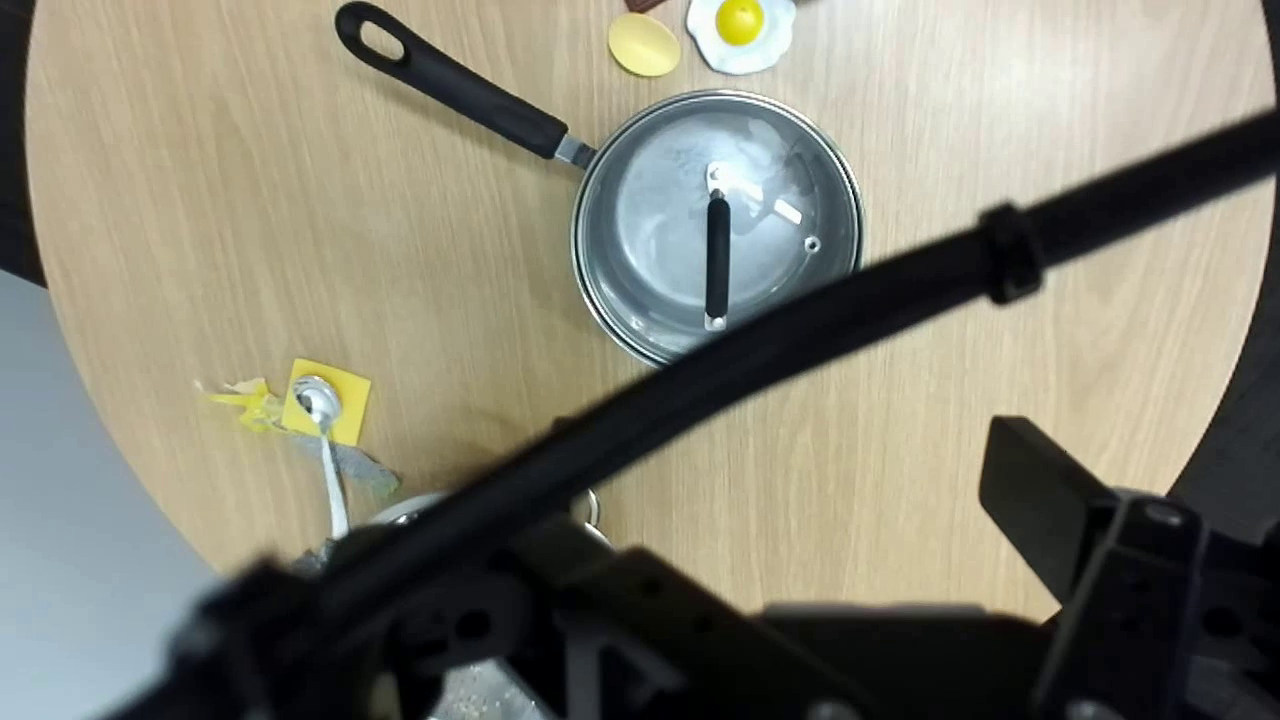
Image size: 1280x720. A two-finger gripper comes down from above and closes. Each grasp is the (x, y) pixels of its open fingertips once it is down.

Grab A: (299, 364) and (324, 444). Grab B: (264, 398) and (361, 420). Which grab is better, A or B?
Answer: B

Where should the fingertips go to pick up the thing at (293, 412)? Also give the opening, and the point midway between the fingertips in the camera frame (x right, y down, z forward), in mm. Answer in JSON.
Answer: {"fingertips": [[305, 450], [355, 440]], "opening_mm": 46, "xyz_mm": [-263, 70, 611]}

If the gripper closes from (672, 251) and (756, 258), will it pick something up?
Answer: Yes

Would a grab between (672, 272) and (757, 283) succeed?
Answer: Yes

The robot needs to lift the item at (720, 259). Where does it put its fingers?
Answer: [[686, 253], [744, 253]]

